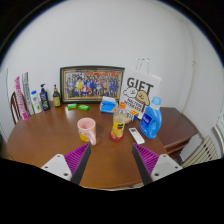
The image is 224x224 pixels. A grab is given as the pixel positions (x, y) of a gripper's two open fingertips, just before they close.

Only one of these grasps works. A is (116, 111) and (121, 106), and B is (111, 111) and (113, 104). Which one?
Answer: A

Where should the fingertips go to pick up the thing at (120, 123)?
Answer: [[113, 107], [128, 111]]

